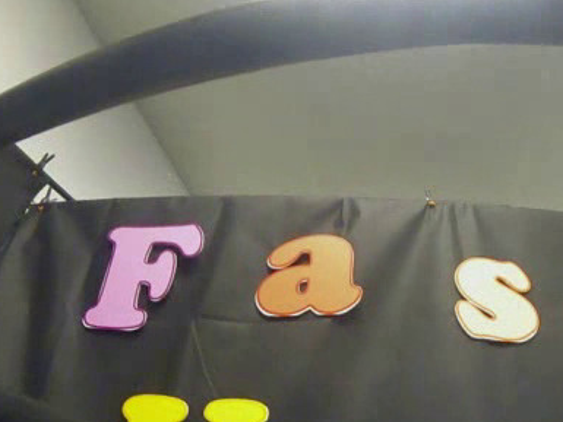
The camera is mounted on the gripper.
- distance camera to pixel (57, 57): 209.4 cm.
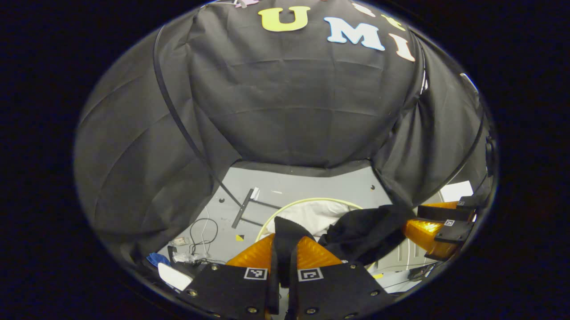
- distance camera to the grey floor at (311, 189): 98.7 cm.
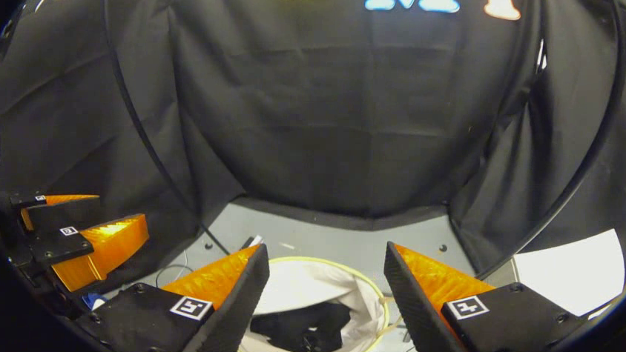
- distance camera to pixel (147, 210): 80.0 cm.
